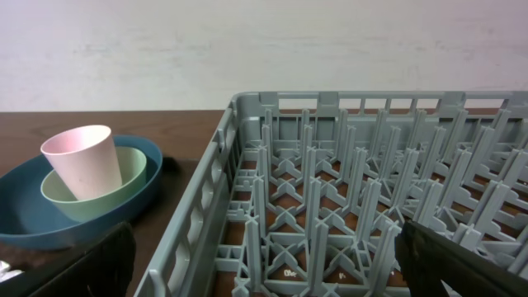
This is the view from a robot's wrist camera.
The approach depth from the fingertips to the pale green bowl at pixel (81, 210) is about 6.4 in.
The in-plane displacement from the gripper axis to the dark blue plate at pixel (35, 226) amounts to 10.8 in to the left and 5.9 in down.
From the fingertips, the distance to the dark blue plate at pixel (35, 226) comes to 14.1 in.
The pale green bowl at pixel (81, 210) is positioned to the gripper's left.
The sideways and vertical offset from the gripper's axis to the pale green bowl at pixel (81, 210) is 7.8 in to the left and 4.4 in down.
